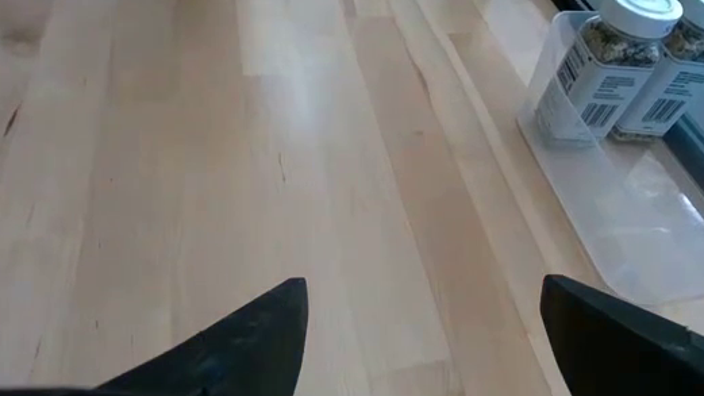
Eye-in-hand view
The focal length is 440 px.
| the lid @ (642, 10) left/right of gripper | Right |
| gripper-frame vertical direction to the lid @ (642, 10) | Up |
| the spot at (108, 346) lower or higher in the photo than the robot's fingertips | Lower |
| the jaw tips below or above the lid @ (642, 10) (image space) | Below |
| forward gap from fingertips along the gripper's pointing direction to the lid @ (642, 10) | 18.5 cm |
